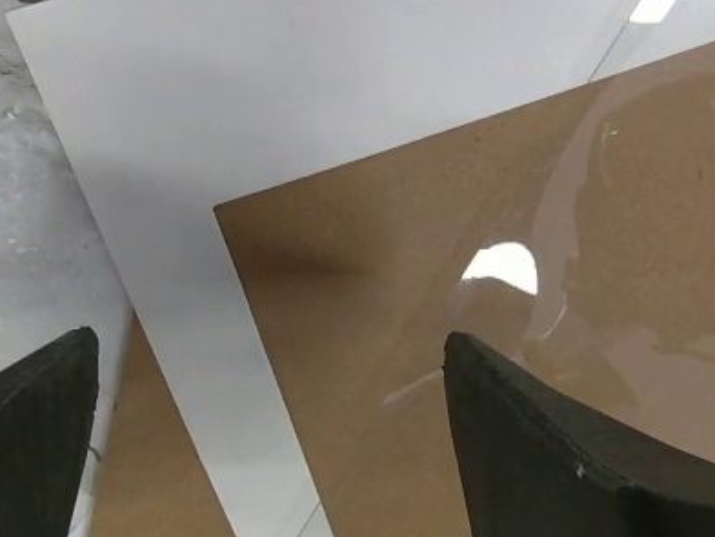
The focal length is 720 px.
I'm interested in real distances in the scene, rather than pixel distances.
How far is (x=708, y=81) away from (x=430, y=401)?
0.104m

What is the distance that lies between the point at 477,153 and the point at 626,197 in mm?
42

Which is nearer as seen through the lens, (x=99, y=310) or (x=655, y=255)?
(x=99, y=310)

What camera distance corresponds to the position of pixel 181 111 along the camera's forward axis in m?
0.147

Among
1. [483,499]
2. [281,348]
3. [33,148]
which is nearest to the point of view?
[483,499]

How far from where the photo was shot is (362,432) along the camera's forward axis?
192mm

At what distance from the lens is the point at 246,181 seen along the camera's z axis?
0.513 feet

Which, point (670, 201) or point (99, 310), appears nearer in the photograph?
point (99, 310)

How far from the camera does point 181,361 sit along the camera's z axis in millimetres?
171

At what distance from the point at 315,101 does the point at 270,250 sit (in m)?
0.036

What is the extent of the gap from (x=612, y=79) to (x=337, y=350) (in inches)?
3.58

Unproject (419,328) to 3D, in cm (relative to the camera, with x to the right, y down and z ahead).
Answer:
(1.5, 1.5, 18.2)

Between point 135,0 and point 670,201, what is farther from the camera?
point 670,201

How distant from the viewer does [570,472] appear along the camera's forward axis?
83mm

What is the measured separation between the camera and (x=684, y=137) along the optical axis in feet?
0.583

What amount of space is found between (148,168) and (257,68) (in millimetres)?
32

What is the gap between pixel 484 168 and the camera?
16.9 centimetres

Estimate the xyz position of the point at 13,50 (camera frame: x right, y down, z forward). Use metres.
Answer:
(-0.068, -0.043, 0.135)

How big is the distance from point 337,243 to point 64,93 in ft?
0.223

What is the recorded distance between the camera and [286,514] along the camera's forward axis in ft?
0.647

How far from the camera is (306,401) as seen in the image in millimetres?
184

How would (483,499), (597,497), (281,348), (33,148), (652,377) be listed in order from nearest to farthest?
(597,497) → (483,499) → (33,148) → (281,348) → (652,377)

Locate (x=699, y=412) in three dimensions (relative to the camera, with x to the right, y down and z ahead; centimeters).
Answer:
(10.0, 4.2, 21.8)
